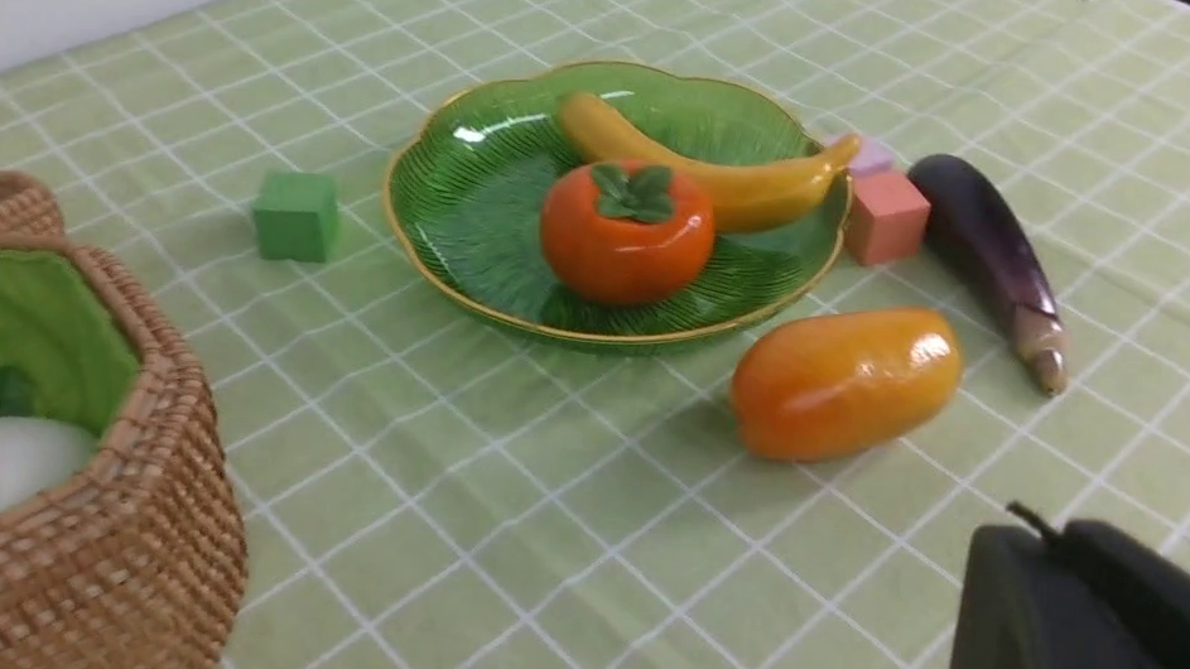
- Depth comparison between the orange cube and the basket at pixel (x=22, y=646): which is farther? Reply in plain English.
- Out of the orange cube and the basket at pixel (x=22, y=646), the one further from the camera is the orange cube.
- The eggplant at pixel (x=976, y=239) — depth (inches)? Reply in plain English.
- From where the picture was taken, the eggplant at pixel (x=976, y=239) is about 22.4 inches away.
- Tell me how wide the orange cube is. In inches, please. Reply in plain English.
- To grasp the orange cube, the gripper must open about 1.5 inches.
